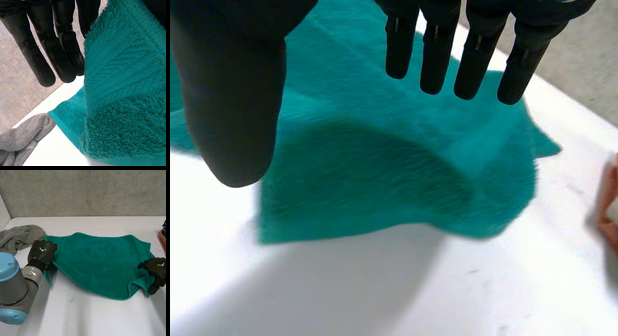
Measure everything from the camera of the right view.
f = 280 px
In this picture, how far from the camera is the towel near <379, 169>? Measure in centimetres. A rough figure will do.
Around 21 centimetres.
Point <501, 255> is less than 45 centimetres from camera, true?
Yep.
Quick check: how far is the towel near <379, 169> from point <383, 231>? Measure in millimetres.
Around 54 millimetres.
